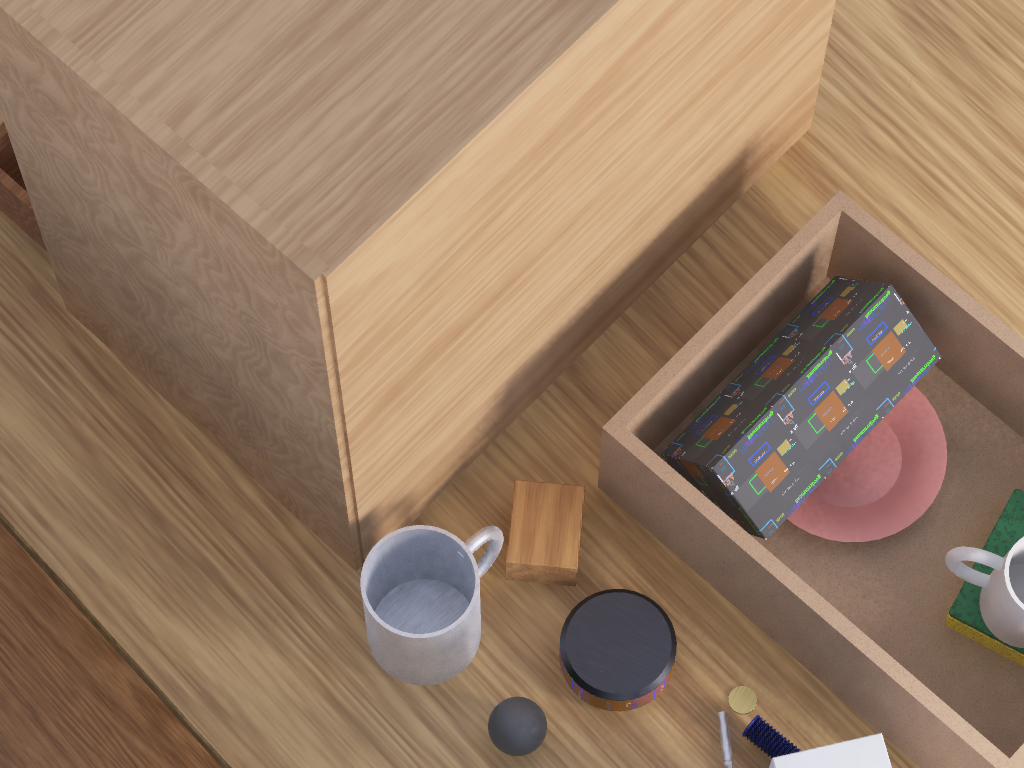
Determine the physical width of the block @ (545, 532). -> About 0.05 meters.
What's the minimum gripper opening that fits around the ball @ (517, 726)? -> About 0.04 meters.
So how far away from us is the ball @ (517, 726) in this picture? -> About 2.16 meters.
